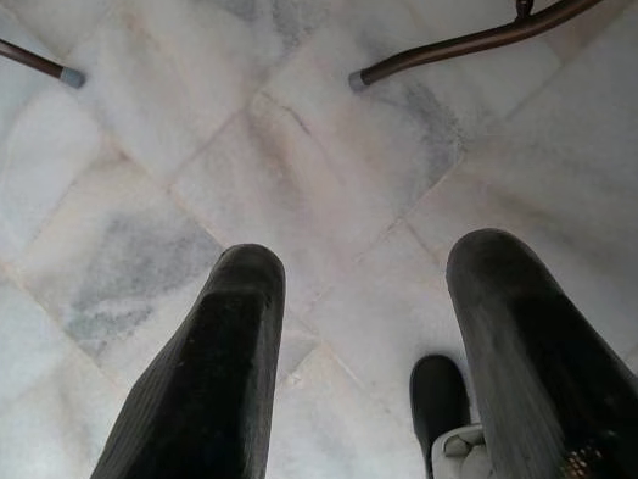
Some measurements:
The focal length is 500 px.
**the depth at the spot at pixel [630, 148]?**
62.2 centimeters

**Estimate how far from the lens the spot at pixel [340, 218] is.**
66.9 centimeters

**So how far away from us is the spot at pixel [595, 101] in this picture?**
63.6 centimeters

**Give me the range from the camera to the spot at pixel [273, 66].**
71.3 centimeters

**Can you estimate how far the spot at pixel [269, 26] is from the spot at pixel [273, 66]?**
6.2 centimeters

**Give the 3D distance separating the spot at pixel [336, 239] and the spot at pixel [340, 218].**
2.8 centimeters

